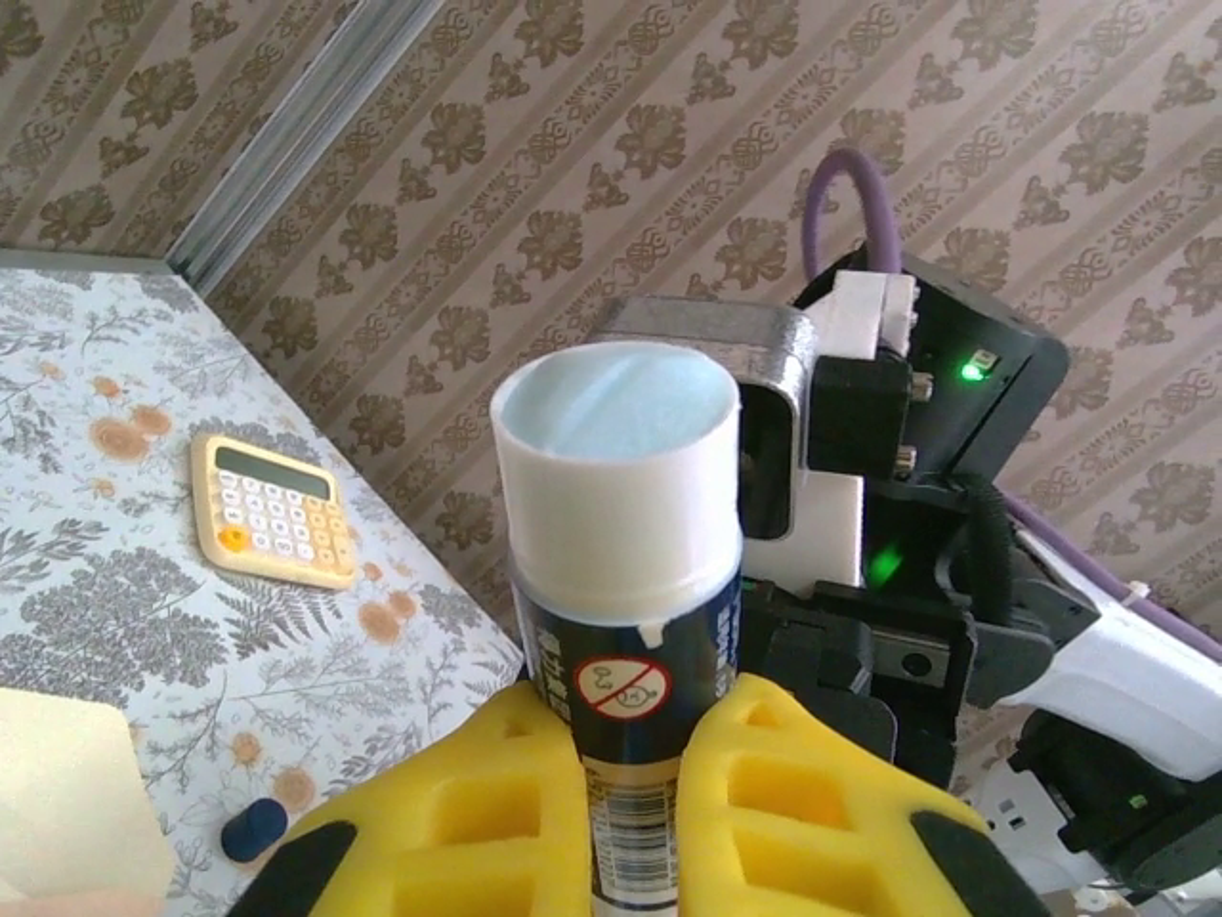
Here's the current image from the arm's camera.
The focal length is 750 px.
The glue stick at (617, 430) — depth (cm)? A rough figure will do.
7 cm
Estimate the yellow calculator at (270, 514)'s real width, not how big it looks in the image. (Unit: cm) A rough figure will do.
12 cm
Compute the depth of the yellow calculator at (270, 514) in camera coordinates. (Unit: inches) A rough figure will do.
23 in
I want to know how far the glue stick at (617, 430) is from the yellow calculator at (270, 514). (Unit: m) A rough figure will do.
0.58 m
